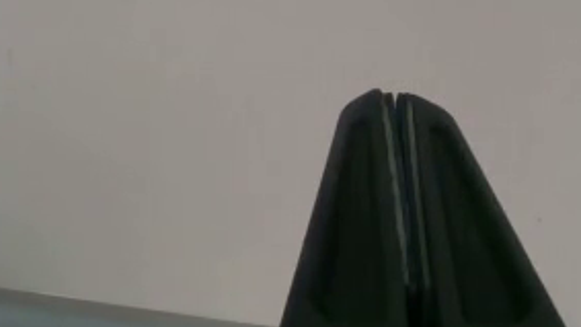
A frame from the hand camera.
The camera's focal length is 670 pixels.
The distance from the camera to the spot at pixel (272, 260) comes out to 30.3 cm.
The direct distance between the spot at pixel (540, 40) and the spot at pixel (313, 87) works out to 15.2 cm.
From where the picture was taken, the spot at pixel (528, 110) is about 36.6 cm away.
